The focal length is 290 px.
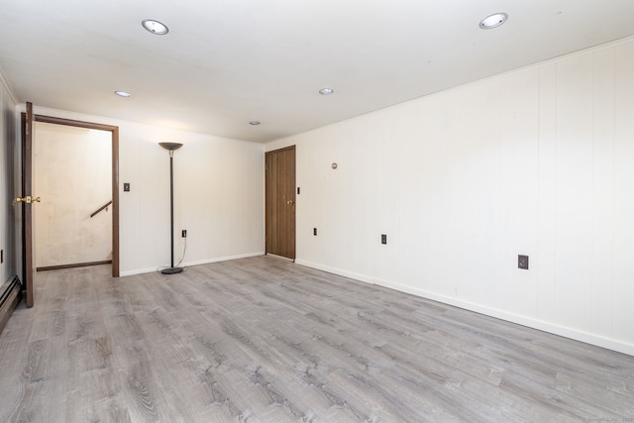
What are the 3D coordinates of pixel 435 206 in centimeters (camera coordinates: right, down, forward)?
(125, -5, 305)

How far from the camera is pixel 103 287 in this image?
3514mm

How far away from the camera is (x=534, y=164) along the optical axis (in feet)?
7.84

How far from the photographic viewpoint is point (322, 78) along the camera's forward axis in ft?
8.70

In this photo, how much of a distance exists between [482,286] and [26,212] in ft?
14.4

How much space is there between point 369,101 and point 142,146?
10.9 ft

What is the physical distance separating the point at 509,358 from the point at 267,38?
272 cm

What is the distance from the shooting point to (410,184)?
3.27m

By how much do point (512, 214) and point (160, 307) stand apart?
3.37 meters

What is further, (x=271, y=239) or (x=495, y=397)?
(x=271, y=239)

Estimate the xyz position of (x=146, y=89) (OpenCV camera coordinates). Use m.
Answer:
(-1.70, -1.22, 2.89)

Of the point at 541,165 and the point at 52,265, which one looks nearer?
the point at 541,165

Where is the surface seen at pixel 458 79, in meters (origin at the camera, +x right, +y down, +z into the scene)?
(1.31, -1.22, 2.68)

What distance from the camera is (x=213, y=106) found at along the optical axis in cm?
341

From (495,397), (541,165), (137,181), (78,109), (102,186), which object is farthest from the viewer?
(102,186)

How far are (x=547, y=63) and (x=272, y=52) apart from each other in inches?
85.7

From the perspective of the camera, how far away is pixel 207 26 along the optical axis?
6.10 feet

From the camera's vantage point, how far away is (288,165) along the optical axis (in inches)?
198

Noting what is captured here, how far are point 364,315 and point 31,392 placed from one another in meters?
2.26

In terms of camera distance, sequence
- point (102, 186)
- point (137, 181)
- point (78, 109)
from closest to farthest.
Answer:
1. point (78, 109)
2. point (137, 181)
3. point (102, 186)

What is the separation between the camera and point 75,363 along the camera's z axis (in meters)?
1.85

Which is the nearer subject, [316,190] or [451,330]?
[451,330]

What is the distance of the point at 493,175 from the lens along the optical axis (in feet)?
8.61
